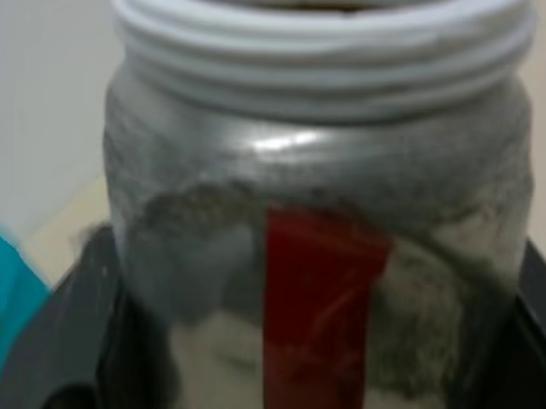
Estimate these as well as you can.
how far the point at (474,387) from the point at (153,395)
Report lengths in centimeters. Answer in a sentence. The vector from the point at (474,387) to the point at (153,395) has a length of 4 cm.
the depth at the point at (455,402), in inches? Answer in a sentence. The estimated depth of the point at (455,402) from the camera is 3 in.
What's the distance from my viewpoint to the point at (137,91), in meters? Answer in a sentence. The range from the camera to the point at (137,91) is 0.06 m.
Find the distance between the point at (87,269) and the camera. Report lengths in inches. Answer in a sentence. Relative to the camera, the point at (87,269) sits at a depth of 3 in.
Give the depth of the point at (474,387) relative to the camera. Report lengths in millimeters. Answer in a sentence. The range from the camera to the point at (474,387) is 71 mm.
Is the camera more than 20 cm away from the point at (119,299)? no
